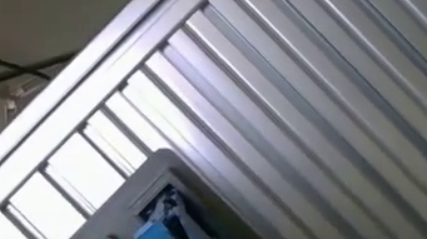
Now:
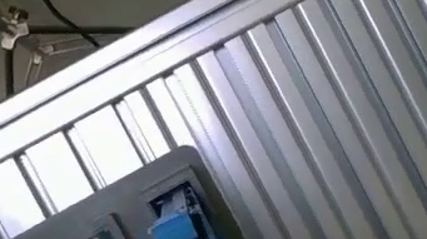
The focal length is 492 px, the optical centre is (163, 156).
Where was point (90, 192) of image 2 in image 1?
[83, 220]
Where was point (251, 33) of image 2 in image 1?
[190, 22]
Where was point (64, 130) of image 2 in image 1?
[40, 169]
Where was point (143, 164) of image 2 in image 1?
[125, 179]
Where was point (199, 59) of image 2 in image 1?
[148, 62]
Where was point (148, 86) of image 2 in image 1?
[108, 103]
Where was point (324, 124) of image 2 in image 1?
[289, 89]
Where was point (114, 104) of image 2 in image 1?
[81, 130]
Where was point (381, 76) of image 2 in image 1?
[329, 27]
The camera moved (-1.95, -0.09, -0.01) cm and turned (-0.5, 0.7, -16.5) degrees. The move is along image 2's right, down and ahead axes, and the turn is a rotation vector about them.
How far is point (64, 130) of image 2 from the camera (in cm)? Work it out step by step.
Match in image 1: (40, 169)
Lens distortion: small
Corrected for the turn = (40, 169) rotated by (0.5, -0.7, 16.5) degrees = (36, 128)
Disparity in x = 36 - 64 = -28 px
Pixels from centre = 36 - 163 = -127 px
Depth = (focal length × move right - pixels from centre × move ahead) / disparity = (492 × (-1.95) - (-127) × (-0.01)) / (-28) = (-959.4 - 1.27) / (-28) = -960.67 / (-28) = 34.3 cm
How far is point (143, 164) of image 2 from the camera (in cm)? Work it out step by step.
Match in image 1: (125, 179)
Lens distortion: small
Corrected for the turn = (125, 179) rotated by (0.5, -0.7, 16.5) degrees = (115, 162)
Disparity in x = 115 - 143 = -28 px
Pixels from centre = 115 - 163 = -48 px
Depth = (focal length × move right - pixels from centre × move ahead) / disparity = (492 × (-1.95) - (-48) × (-0.01)) / (-28) = (-959.4 - 0.48) / (-28) = -959.88 / (-28) = 34.3 cm
